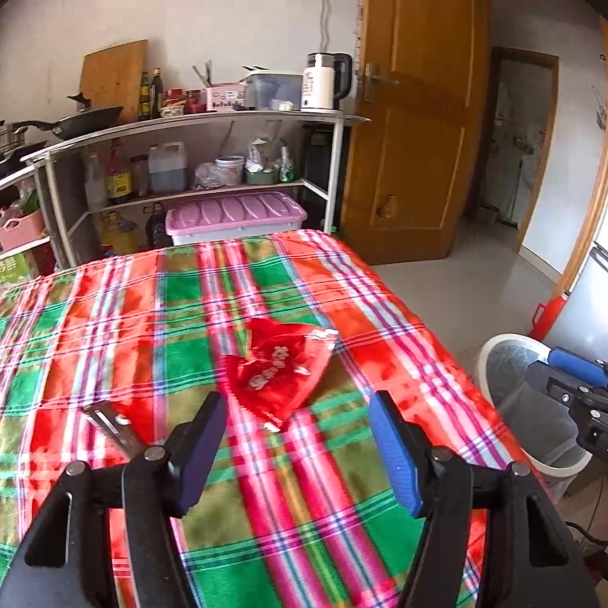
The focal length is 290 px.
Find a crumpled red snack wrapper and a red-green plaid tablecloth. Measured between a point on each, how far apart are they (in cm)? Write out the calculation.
Crumpled red snack wrapper: at (282, 370), depth ≈ 23.0 cm
Red-green plaid tablecloth: at (114, 336), depth ≈ 24.5 cm
Offset in the image plane ≈ 17.1 cm
Depth offset = 24.5 − 23.0 = 1.5 cm
Total distance = √(offset in the image plane² + depth offset²) = √(17.1² + 1.5²) = 17.2 cm
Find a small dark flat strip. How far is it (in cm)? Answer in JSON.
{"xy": [109, 423], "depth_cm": 16.4}
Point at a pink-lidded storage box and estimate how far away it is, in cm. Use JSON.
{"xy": [235, 217], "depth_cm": 99.5}
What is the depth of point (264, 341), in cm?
23.4
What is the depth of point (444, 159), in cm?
113.1
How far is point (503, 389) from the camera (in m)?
0.40
